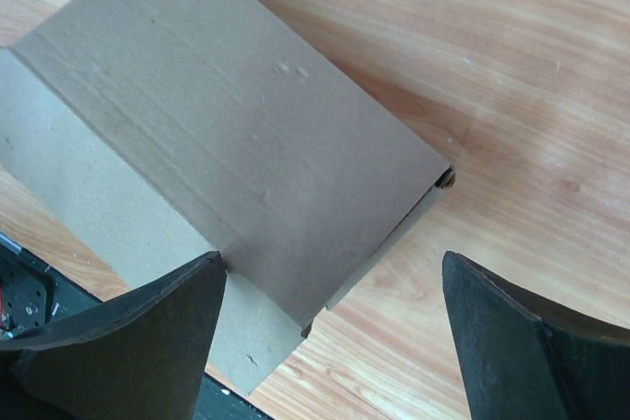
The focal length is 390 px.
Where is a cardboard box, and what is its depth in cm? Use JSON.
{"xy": [176, 123], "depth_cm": 15.8}
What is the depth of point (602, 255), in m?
0.20
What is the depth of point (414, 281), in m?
0.24
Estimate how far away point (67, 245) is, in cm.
35.4
